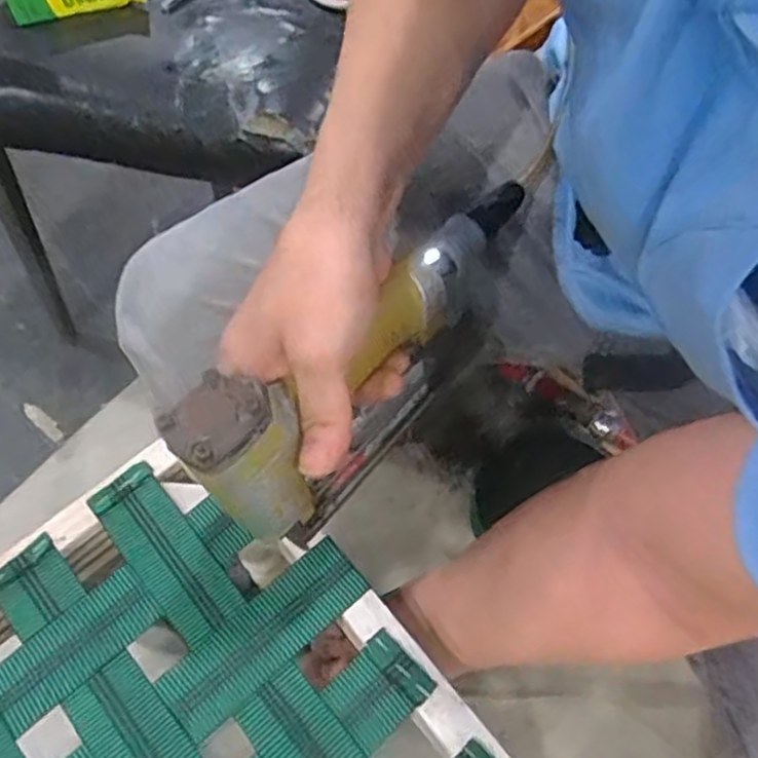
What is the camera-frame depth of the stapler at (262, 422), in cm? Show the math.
Opposite edges: (199, 482), (524, 188)
Actual span across the line of sight ≈ 25.2 cm
Apparent span = √((524 − 199)² + (482 − 188)²) = 438 px
Focal length ≈ 750 px
Distance from the camera = focal length × actual span ÷ apparent span = 750 × 25.2 ÷ 438 = 43.2 cm
